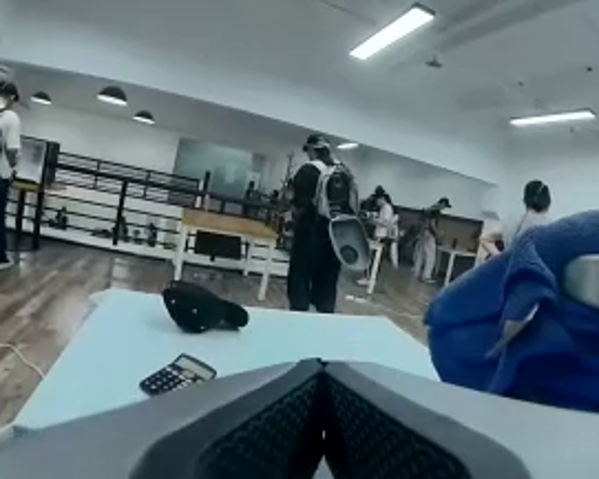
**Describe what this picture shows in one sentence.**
A gripper's view over a light-coloured table holding a calculator, a black object and a blue cloth, with several people standing in a large room behind it.

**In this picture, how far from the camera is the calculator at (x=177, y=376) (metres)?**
0.74m

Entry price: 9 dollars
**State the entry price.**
9 dollars

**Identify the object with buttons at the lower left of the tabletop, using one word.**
Calculator

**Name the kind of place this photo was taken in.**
A large indoor room

